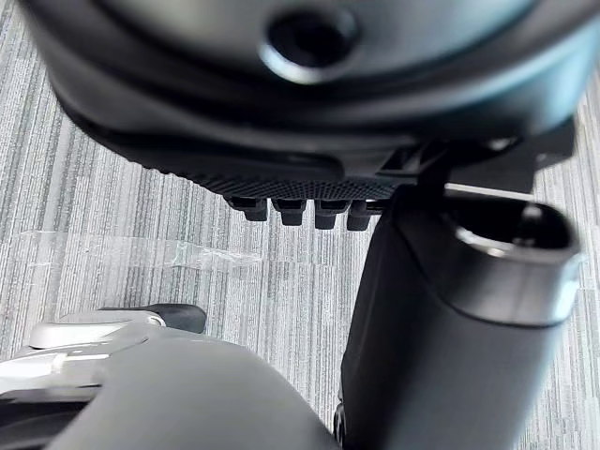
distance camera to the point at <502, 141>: 5 cm
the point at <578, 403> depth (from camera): 86 cm
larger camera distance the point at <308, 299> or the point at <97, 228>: The point at <308, 299>
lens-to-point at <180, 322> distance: 56 cm
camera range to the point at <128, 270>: 56 cm
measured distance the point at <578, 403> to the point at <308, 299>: 96 cm
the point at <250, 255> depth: 65 cm
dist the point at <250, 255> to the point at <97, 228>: 30 cm
